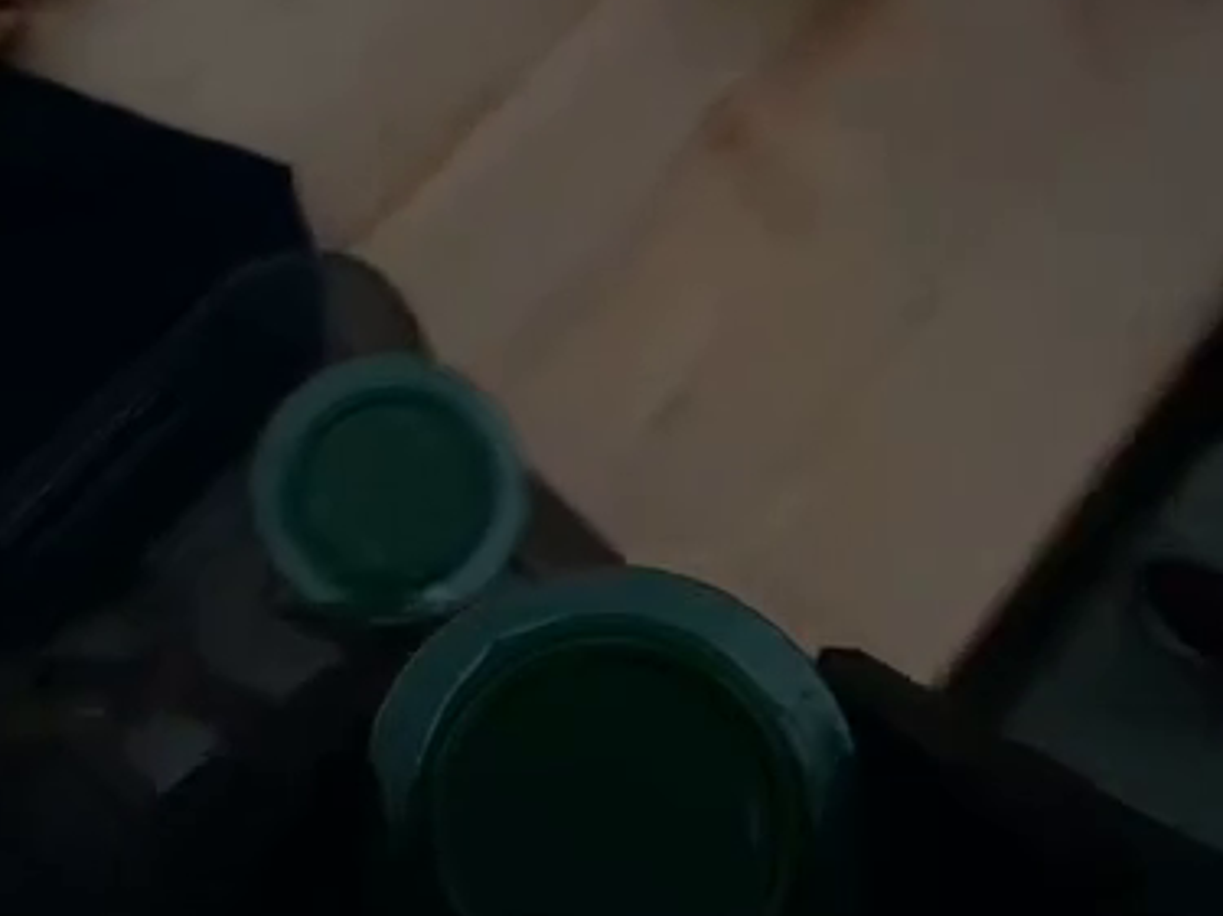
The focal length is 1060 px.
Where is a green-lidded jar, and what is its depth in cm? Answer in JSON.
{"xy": [611, 748], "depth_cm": 9.1}
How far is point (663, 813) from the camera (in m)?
0.089
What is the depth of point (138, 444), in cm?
21.6
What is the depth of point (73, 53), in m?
0.299
